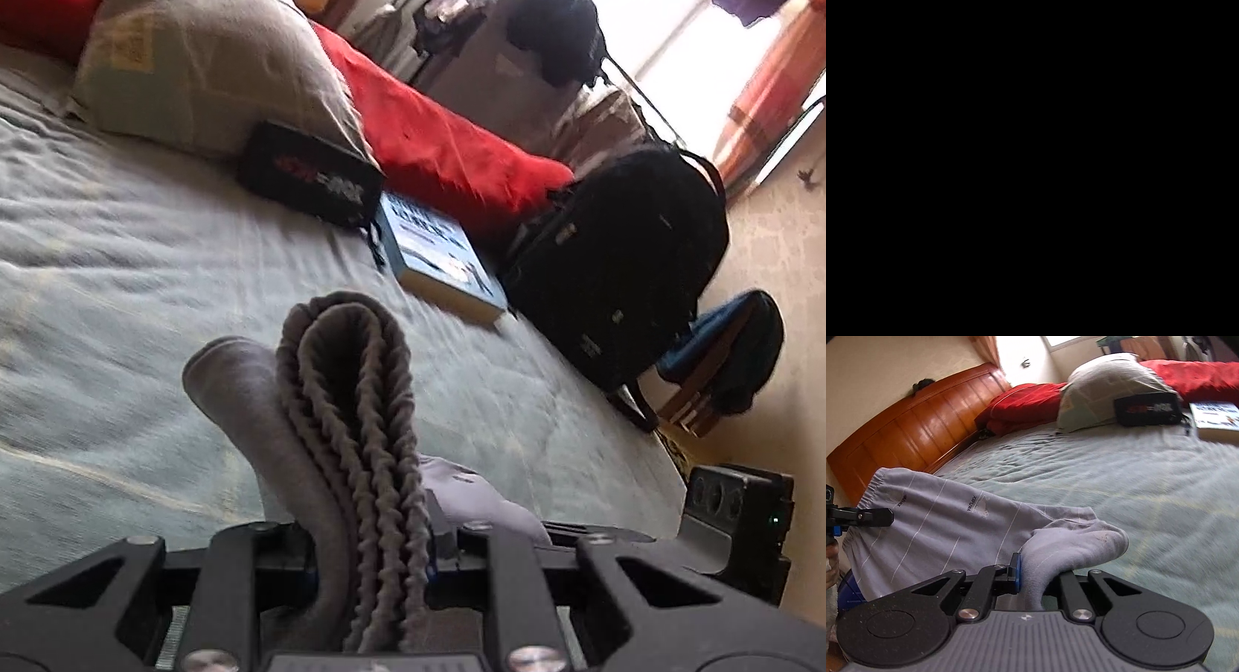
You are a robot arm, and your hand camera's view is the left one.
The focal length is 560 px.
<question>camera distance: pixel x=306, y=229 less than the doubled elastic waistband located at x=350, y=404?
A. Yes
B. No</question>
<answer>B. No</answer>
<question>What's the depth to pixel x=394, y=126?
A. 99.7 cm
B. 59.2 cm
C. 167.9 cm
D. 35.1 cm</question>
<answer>A. 99.7 cm</answer>
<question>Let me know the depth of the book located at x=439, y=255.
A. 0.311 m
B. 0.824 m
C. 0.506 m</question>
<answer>B. 0.824 m</answer>
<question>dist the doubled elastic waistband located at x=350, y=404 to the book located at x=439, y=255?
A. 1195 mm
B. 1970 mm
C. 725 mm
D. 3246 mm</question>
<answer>C. 725 mm</answer>
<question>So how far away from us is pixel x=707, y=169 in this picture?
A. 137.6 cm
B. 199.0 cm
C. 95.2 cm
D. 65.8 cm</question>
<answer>C. 95.2 cm</answer>
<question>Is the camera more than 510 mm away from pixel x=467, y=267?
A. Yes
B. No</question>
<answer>A. Yes</answer>
